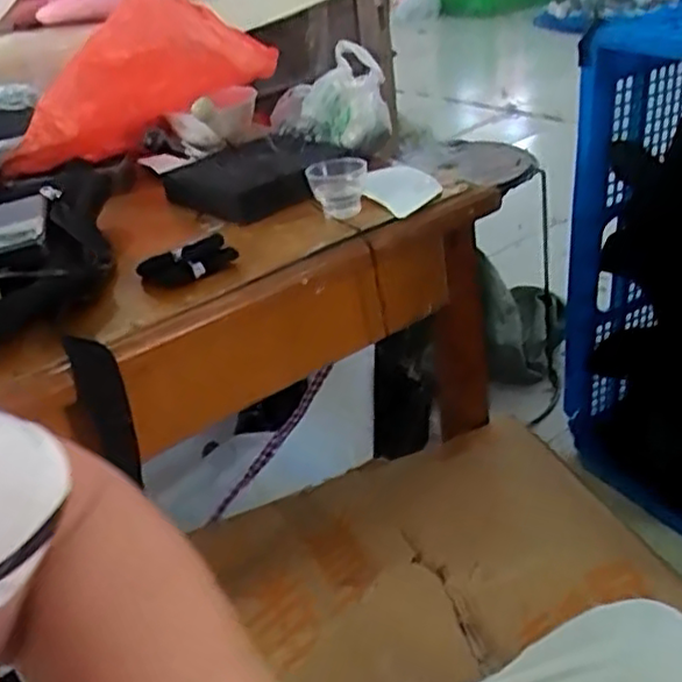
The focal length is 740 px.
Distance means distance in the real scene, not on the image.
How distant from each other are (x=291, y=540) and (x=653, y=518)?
1.925ft

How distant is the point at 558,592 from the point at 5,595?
48.5 centimetres

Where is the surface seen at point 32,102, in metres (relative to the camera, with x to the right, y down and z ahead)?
(-0.386, -0.298, 0.936)

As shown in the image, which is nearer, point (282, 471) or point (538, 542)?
point (538, 542)

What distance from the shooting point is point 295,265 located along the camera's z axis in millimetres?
613

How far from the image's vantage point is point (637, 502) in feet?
3.532

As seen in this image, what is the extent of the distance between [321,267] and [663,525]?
699 mm

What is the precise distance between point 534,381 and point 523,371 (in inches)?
1.12

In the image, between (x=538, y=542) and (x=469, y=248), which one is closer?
(x=538, y=542)

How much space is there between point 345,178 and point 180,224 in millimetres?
195

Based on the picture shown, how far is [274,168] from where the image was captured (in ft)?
2.376

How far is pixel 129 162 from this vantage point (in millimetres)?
867

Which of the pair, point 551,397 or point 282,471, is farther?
point 551,397

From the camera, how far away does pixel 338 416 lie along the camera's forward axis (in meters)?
1.153

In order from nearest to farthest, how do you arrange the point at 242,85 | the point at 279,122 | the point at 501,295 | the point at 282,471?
the point at 279,122, the point at 242,85, the point at 282,471, the point at 501,295

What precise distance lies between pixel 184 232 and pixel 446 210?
10.49 inches

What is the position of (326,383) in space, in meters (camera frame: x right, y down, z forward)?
(-0.023, 0.069, 1.192)

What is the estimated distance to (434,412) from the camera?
1180 mm

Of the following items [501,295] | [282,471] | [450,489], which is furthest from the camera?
[501,295]

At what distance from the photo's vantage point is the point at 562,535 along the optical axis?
666mm

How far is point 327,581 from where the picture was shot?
2.173ft

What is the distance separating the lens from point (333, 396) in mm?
1181

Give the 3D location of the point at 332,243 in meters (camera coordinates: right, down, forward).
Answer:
(-0.007, -0.082, 0.625)
